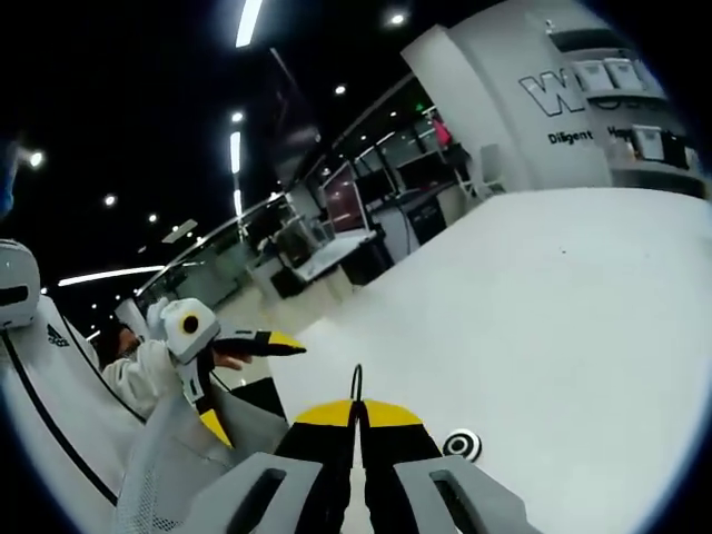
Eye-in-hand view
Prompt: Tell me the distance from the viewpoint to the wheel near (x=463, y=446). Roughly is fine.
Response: It's about 0.17 metres away.

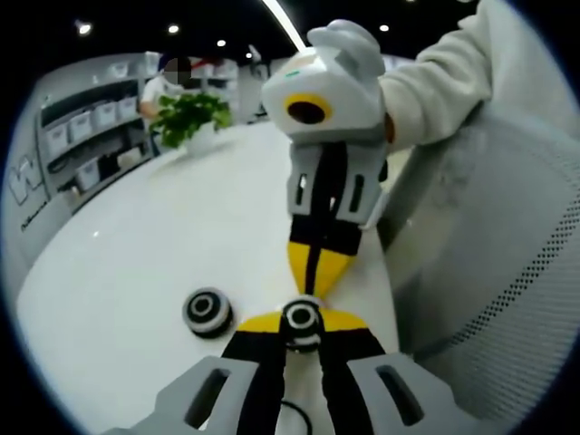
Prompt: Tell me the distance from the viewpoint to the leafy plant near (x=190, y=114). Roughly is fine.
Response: It's about 0.57 metres away.

